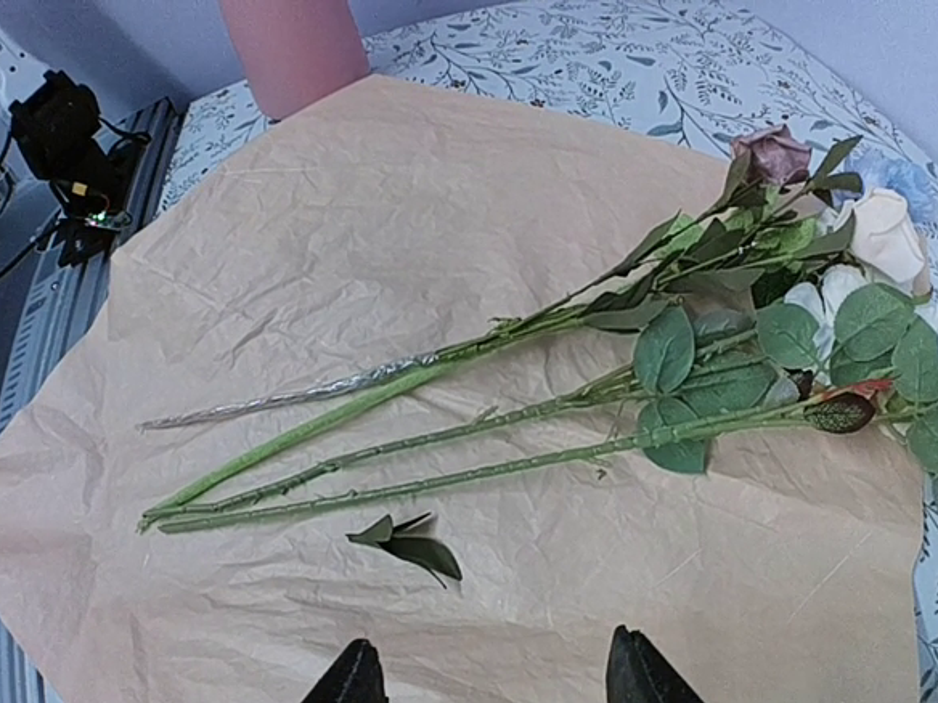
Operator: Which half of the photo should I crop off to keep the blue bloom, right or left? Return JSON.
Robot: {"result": "left"}
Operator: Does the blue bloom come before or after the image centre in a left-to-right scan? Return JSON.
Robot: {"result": "after"}
